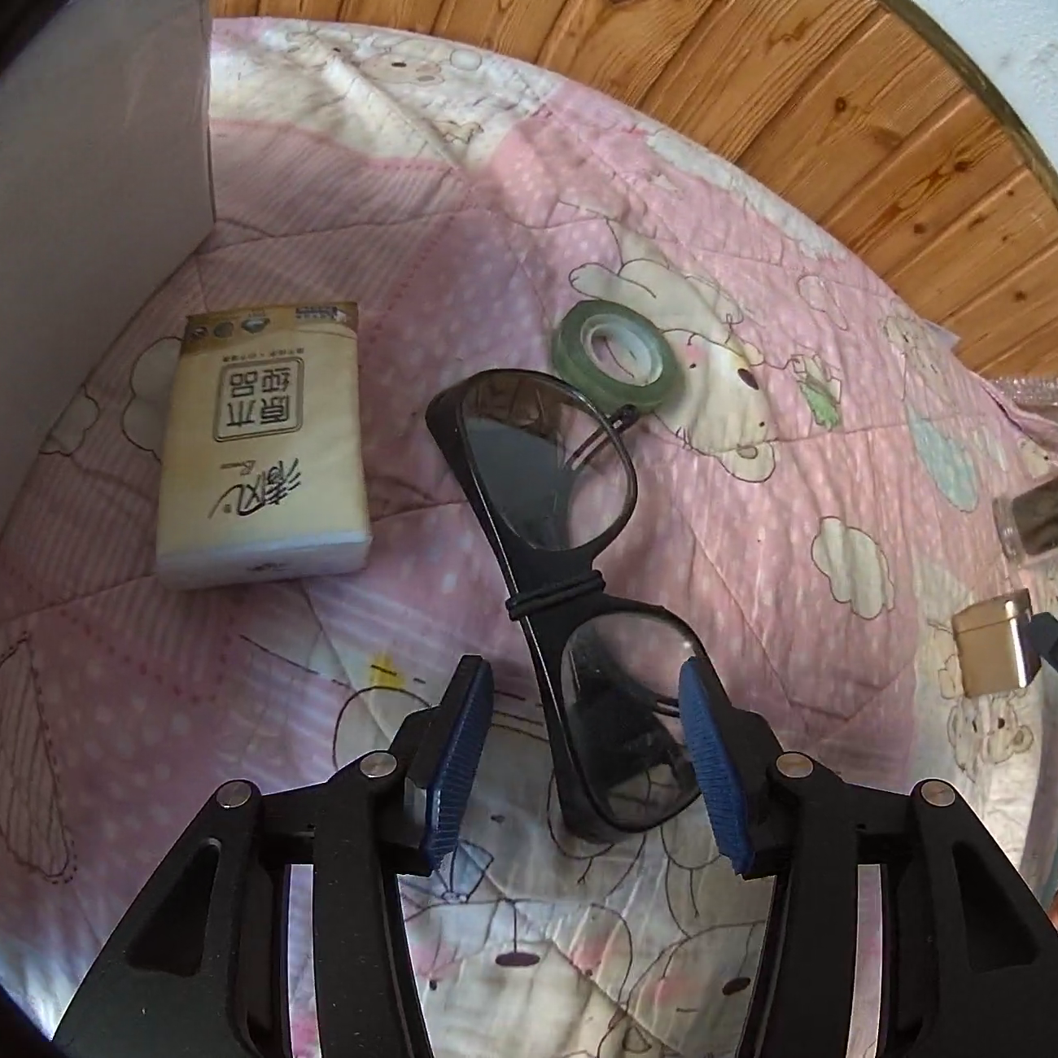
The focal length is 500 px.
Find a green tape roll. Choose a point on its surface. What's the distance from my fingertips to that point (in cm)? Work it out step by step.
Where the fingertips would meet: at (580, 670), depth ≈ 13.1 cm
Green tape roll: at (627, 369), depth ≈ 17.9 cm
Forward = object depth − fingertip depth = 17.9 − 13.1 = 4.8 cm
Right of the fingertips ≈ 1.7 cm
Down from the fingertips ≈ -9.8 cm
Total distance = √(forward² + right² + down²) = √(4.8² + 1.7² + (-9.8)²) = 11.0 cm
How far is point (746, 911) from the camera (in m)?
0.132
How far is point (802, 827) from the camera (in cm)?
6.0
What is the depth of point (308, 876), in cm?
9.0
